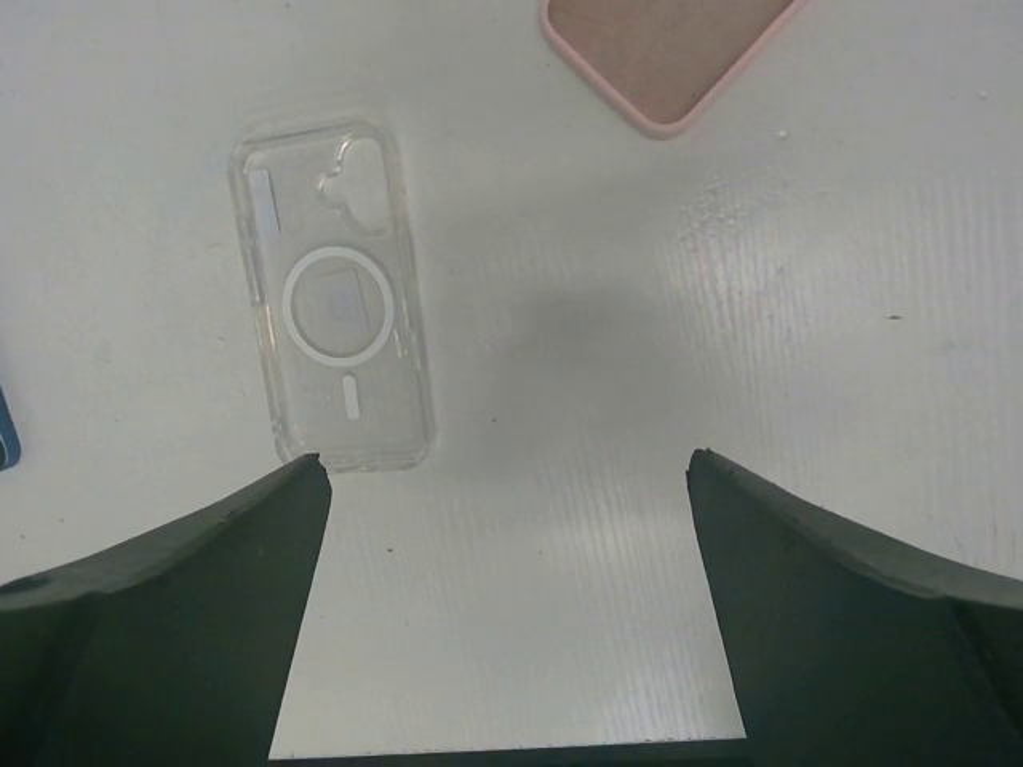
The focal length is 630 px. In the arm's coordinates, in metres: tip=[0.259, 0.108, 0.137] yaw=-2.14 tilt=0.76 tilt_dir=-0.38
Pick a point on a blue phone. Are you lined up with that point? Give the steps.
Blue phone: at (8, 440)
Going straight down, the gripper lands at: (561, 393)
Gap right in the picture ≈ -0.287 m
Gap up in the picture ≈ -0.030 m
Picture right, in the arm's axes = (cos(yaw), sin(yaw)) = (cos(-2.14), sin(-2.14)) = (-0.539, -0.842)
Picture up, in the arm's axes = (-sin(yaw), cos(yaw)) = (0.842, -0.539)
Move = gap right × picture right + gap up × picture up = -0.287 × (-0.539, -0.842) + (-0.030) × (0.842, -0.539) = (0.129, 0.258) m
Goal = tip + move = (0.259, 0.108) + (0.129, 0.258) = (0.388, 0.366) m
Length of the move = √(0.129² + 0.258²) = 0.288 m
Lined up (within 0.02 m)? 0.288 ≥ 0.02, so no
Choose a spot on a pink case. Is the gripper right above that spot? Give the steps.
Pink case: at (656, 128)
Going straight down, the gripper lands at: (561, 393)
Gap right in the picture ≈ 0.037 m
Gap up in the picture ≈ 0.107 m
Picture right, in the arm's axes = (cos(yaw), sin(yaw)) = (cos(-2.14), sin(-2.14)) = (-0.539, -0.842)
Picture up, in the arm's axes = (-sin(yaw), cos(yaw)) = (0.842, -0.539)
Move = gap right × picture right + gap up × picture up = 0.037 × (-0.539, -0.842) + 0.107 × (0.842, -0.539) = (0.070, -0.089) m
Goal = tip + move = (0.259, 0.108) + (0.070, -0.089) = (0.329, 0.019) m
Length of the move = √(0.070² + (-0.089)²) = 0.113 m
Lined up (within 0.02 m)? 0.113 ≥ 0.02, so no
